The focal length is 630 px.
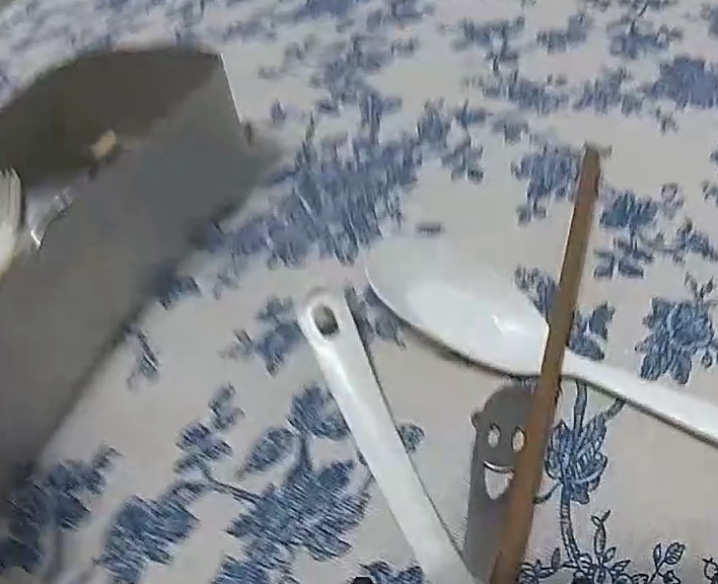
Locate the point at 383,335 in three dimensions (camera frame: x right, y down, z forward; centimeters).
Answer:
(0.8, 1.3, 19.5)

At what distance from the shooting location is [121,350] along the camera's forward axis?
0.210m

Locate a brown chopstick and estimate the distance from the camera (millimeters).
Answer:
(556, 331), 182 millimeters

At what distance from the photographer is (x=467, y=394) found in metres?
0.176

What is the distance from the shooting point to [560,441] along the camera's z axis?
16.1 centimetres

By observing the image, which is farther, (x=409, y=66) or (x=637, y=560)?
(x=409, y=66)

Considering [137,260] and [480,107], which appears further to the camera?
[480,107]

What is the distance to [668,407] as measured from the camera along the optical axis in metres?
0.160

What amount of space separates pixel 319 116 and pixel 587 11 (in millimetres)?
190

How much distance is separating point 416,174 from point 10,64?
1.383 ft

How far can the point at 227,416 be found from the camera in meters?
0.184

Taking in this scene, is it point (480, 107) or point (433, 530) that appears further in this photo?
point (480, 107)

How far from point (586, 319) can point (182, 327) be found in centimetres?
13.4

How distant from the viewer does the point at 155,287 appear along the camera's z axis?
22.6 centimetres

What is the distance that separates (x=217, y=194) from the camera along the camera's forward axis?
240 millimetres

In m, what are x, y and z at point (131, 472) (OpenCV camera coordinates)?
(-0.071, 0.051, 0.177)

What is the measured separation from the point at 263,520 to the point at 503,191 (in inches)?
5.82

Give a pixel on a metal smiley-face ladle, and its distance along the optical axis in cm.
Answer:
(502,438), 16.5 cm

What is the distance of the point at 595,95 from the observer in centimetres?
27.5
